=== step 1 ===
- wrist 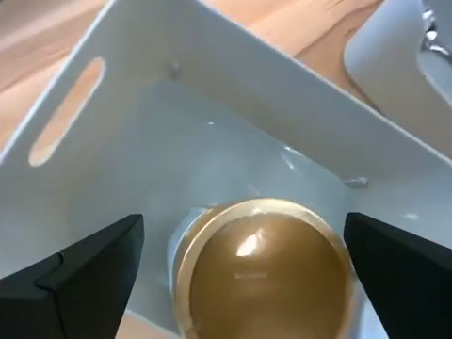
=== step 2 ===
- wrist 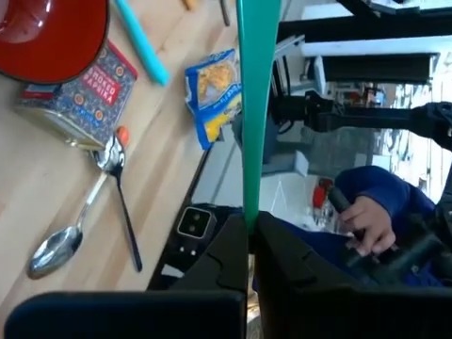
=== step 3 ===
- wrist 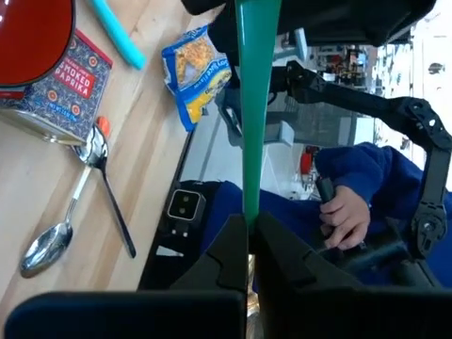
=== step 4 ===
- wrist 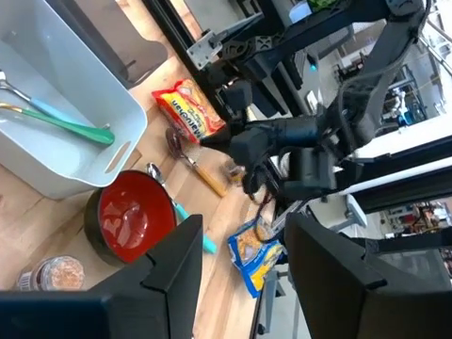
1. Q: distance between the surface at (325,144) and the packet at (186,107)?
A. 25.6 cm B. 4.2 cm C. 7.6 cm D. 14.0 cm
A
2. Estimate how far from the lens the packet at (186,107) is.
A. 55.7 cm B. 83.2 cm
A
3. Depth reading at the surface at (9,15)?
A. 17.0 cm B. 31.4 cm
B
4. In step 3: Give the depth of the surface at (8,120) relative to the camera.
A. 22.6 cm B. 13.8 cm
A
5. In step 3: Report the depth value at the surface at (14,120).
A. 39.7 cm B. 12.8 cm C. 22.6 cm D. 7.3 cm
C
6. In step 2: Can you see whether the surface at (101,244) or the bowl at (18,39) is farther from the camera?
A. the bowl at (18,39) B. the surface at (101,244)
B
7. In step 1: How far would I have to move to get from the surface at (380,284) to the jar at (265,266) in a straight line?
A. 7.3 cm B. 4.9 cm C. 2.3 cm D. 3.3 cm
D
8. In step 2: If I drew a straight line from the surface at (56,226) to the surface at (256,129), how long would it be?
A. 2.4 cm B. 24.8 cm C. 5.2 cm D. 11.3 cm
B
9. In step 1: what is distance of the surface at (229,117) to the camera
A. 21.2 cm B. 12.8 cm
A
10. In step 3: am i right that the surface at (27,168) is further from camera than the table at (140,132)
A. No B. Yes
A
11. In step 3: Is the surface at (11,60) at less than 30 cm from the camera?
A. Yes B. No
A
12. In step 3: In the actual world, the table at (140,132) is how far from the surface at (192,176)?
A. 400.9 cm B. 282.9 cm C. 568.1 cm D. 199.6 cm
D
